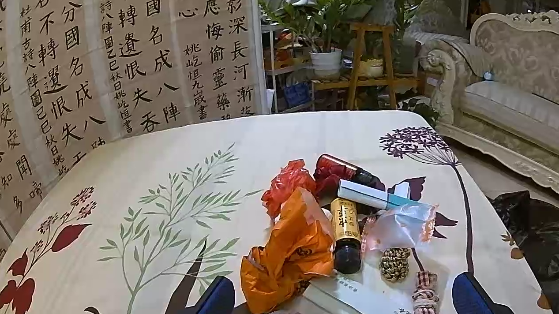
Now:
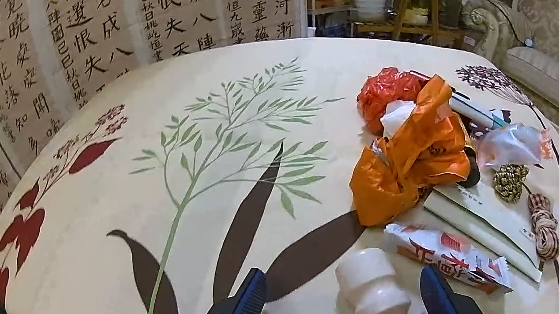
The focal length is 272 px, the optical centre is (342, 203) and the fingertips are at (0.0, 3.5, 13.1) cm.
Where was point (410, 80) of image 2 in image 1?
[302, 179]
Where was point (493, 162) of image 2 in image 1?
[379, 246]
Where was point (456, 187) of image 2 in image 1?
[334, 277]
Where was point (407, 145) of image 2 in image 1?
[276, 252]
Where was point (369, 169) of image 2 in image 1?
[246, 275]
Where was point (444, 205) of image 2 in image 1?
[319, 295]
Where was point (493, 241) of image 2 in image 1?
out of view
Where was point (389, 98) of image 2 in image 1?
[282, 199]
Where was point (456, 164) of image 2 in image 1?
[320, 264]
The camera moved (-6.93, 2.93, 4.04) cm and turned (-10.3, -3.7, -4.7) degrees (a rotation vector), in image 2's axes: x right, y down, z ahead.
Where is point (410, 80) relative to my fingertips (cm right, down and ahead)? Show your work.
Match in image 1: (302, 179)
Lens distortion: too large to triangulate
Estimated depth ≈ 19.2 cm
Right of the camera ≈ 5.3 cm
Down from the camera ≈ -9.7 cm
Offset = (right, down, depth) − fingertips = (5.3, -9.7, 19.2) − (0.0, 3.5, 13.1) = (5.3, -13.2, 6.1) cm
Between the fingers? no
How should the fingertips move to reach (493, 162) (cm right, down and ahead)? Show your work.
Match in image 1: (379, 246)
Lens distortion: too large to triangulate
Estimated depth ≈ 17.6 cm
Right of the camera ≈ 11.1 cm
Down from the camera ≈ -3.0 cm
Offset = (right, down, depth) − fingertips = (11.1, -3.0, 17.6) − (0.0, 3.5, 13.1) = (11.1, -6.5, 4.5) cm
Between the fingers? no
